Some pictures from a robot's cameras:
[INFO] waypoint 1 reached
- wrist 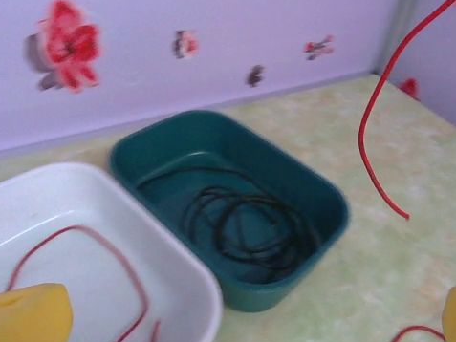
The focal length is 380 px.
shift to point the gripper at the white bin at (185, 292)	6 centimetres left, then 18 centimetres down
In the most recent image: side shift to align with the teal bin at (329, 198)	7 centimetres right
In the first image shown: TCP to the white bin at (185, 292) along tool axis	16 centimetres
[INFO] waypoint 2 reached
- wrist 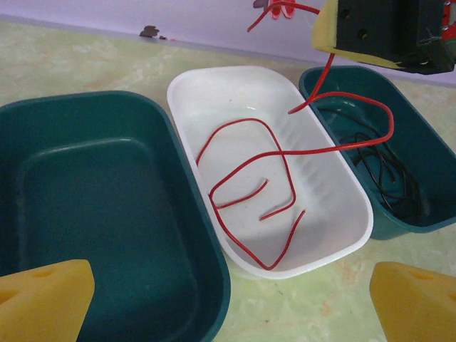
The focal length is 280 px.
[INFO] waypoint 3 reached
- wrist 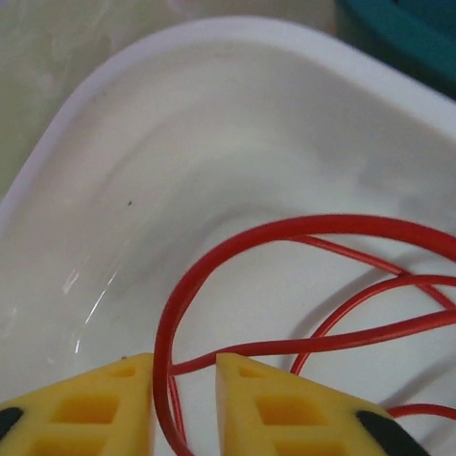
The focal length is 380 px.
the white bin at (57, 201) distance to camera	11 centimetres
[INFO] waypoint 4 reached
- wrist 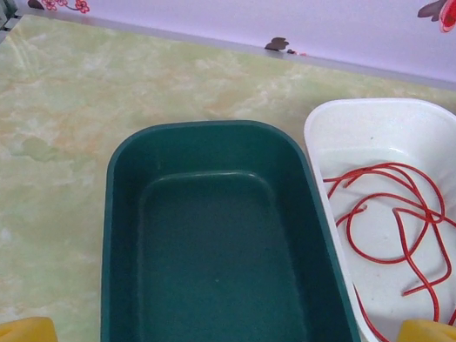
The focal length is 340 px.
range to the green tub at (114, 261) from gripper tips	17 centimetres
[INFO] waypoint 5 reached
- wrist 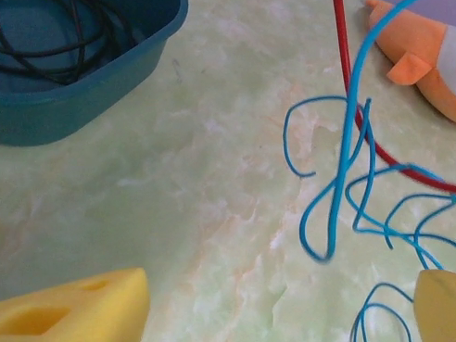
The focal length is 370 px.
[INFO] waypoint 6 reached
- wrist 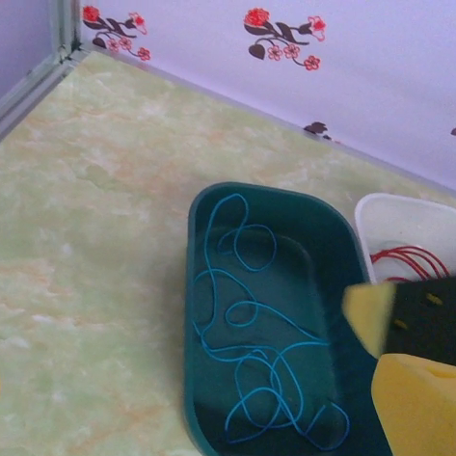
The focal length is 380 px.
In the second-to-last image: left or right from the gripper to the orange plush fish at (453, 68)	right
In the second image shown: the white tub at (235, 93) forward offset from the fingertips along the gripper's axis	31 centimetres
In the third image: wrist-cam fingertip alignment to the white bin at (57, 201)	4 centimetres left, then 3 centimetres up
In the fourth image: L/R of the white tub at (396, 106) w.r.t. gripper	right
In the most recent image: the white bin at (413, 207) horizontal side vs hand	right
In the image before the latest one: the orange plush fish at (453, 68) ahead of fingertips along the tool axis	31 centimetres
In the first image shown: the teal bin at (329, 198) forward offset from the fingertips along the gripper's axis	26 centimetres
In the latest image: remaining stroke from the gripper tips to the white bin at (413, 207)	31 centimetres
